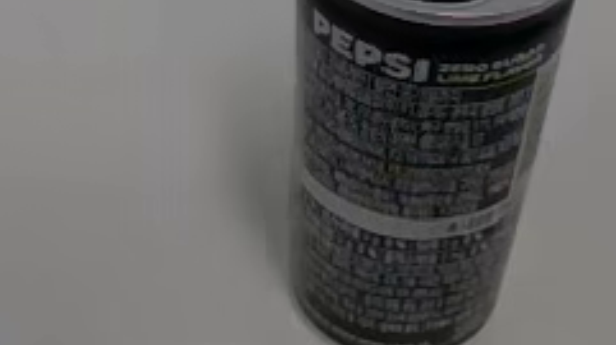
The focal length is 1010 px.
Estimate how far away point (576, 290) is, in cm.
23.3
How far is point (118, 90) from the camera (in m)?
0.278
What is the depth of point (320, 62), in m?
0.181
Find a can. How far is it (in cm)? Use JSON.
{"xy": [430, 106], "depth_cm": 17.4}
